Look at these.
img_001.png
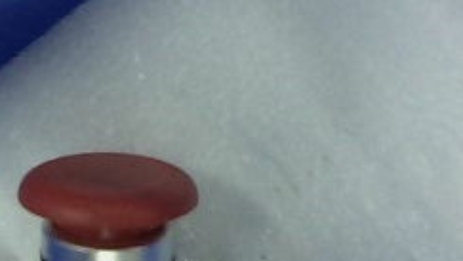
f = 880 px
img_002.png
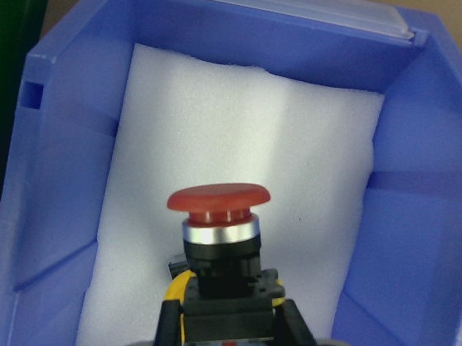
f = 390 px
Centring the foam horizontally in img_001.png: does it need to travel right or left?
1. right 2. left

2

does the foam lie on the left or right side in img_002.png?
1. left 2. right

2

